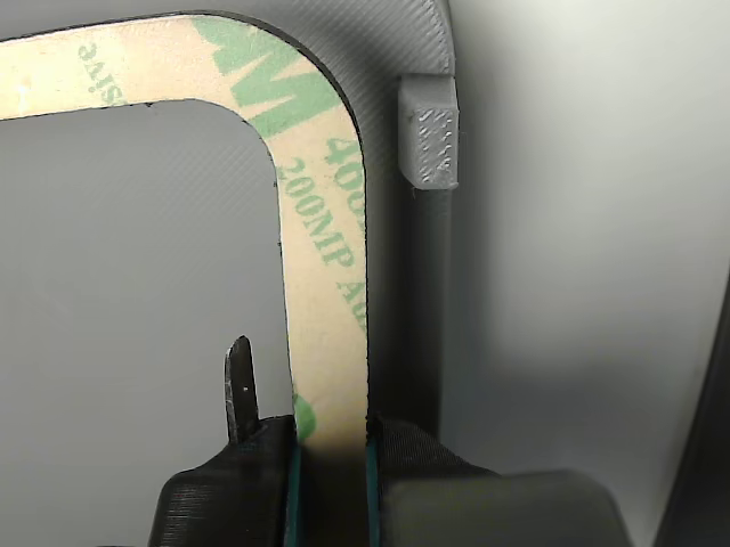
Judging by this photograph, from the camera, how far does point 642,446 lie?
0.22 meters

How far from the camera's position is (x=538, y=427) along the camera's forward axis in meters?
0.22

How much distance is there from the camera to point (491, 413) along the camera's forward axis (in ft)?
0.70

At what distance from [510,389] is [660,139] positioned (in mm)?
79

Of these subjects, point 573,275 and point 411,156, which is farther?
point 573,275

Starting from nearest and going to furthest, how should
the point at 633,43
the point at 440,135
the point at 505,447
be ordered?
1. the point at 440,135
2. the point at 633,43
3. the point at 505,447

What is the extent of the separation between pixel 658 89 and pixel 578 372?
8.0cm

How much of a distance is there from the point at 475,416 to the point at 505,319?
1.25 inches

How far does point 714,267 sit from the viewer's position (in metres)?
0.19

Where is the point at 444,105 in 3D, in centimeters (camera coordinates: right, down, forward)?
(0.9, -2.6, 10.8)

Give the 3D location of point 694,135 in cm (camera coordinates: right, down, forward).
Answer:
(7.7, -3.8, 17.3)

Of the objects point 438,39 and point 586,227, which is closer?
point 438,39

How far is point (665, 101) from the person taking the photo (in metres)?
0.17

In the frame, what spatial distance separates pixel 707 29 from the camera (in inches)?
6.32

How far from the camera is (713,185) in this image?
0.587ft

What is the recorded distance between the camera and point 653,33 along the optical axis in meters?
0.16

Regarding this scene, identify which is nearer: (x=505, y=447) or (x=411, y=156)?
(x=411, y=156)

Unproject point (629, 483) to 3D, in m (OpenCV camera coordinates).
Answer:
(0.077, 0.059, 0.225)

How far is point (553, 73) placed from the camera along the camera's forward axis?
0.17m

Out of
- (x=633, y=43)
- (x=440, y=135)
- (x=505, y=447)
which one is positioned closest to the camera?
(x=440, y=135)

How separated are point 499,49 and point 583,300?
68 mm

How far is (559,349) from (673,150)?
0.202 feet

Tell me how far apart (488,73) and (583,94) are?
0.02 metres
